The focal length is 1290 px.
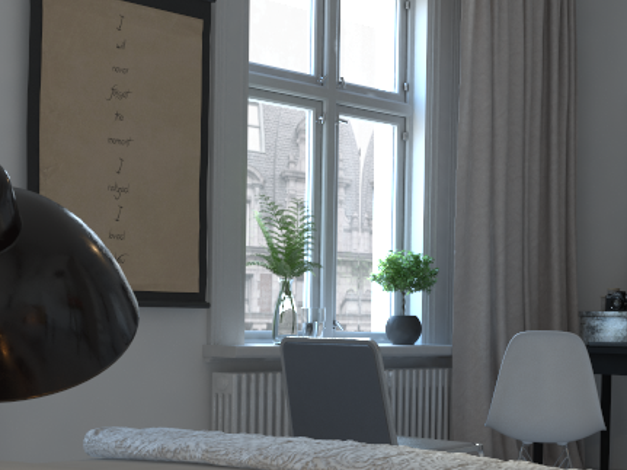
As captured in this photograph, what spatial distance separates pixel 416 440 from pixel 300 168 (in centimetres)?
150

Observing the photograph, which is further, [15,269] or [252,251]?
[252,251]

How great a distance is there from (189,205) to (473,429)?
1692mm

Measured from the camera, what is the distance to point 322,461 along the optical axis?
229 cm

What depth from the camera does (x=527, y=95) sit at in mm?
5815

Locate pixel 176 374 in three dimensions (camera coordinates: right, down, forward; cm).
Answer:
(-49, 51, 467)

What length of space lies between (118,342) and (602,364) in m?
4.60

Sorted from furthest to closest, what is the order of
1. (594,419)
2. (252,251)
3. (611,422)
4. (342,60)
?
(611,422), (342,60), (252,251), (594,419)

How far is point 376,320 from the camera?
561cm

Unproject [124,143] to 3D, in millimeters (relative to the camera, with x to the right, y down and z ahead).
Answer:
(-647, -310, 4494)

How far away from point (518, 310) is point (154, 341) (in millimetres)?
1826

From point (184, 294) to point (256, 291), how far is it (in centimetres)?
52

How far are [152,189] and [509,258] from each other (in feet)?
6.03

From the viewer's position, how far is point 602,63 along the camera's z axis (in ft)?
20.0

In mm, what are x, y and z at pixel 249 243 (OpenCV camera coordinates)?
(-251, 37, 5103)

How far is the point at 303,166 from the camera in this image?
533 cm

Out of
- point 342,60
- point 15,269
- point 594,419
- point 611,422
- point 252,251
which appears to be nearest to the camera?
point 15,269

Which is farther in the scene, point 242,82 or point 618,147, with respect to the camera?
point 618,147

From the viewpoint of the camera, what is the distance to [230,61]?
4.88m

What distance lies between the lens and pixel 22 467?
1.94 meters

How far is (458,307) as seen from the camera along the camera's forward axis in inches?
216

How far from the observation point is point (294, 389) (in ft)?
13.3

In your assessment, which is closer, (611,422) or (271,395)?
(271,395)
